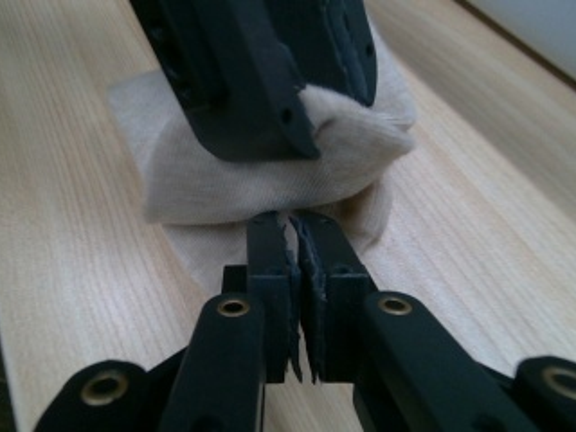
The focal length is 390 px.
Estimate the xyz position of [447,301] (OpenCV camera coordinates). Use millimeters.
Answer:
(47, 26, 121)

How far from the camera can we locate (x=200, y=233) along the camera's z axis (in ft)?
0.364

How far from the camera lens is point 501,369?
112 mm

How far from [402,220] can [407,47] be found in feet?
0.279

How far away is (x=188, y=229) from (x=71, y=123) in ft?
0.264

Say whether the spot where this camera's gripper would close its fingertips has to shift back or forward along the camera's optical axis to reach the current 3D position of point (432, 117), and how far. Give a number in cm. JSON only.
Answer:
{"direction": "forward", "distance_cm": 4.2}

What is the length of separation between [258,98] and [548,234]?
0.115m

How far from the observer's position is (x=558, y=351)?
0.376 ft

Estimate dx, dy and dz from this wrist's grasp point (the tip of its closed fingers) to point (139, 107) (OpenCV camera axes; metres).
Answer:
(-0.047, -0.041, 0.008)

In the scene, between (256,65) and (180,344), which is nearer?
(256,65)

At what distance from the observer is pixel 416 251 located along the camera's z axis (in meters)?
0.128

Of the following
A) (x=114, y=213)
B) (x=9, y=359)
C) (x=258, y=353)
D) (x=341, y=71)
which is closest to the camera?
(x=258, y=353)

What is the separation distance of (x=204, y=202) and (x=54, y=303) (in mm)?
67

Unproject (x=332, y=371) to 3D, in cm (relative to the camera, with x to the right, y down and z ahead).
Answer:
(0.7, 2.7, 6.9)

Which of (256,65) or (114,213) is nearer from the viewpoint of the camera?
(256,65)

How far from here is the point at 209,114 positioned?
2.62 inches

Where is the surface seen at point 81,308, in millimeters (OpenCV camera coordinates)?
(-64, 29, 117)

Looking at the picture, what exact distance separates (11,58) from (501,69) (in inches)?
8.46

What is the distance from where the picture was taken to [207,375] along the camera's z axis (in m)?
0.049

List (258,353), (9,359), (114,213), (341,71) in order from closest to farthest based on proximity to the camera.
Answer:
(258,353)
(341,71)
(9,359)
(114,213)

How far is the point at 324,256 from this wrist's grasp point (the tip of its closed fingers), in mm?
43

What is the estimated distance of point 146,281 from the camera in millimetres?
121

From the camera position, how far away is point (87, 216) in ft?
0.433

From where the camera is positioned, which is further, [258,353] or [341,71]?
[341,71]

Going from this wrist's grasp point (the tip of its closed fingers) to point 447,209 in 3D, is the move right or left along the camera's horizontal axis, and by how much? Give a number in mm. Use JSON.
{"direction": "right", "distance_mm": 54}

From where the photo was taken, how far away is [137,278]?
122 mm

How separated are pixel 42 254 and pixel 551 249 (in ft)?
0.542
